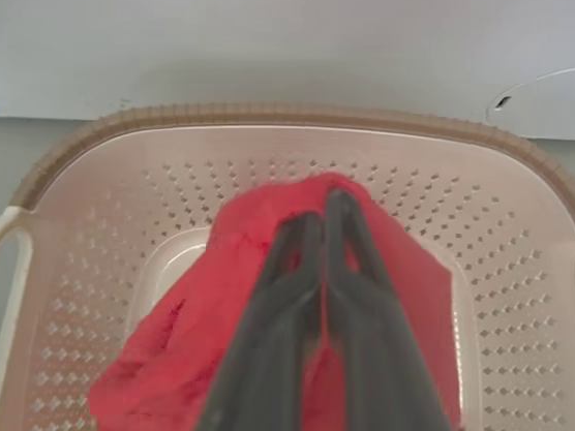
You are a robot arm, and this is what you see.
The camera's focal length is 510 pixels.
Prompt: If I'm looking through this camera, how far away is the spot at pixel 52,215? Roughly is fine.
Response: roughly 28 cm

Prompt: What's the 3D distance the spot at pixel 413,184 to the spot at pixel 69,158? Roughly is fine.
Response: roughly 20 cm

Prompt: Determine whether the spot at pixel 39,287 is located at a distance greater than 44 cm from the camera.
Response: no

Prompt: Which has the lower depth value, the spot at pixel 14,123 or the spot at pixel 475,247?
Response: the spot at pixel 475,247

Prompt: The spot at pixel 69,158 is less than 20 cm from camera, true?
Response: no

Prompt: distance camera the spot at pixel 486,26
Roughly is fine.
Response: roughly 26 cm

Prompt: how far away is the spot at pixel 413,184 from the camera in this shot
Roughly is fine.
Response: roughly 31 cm

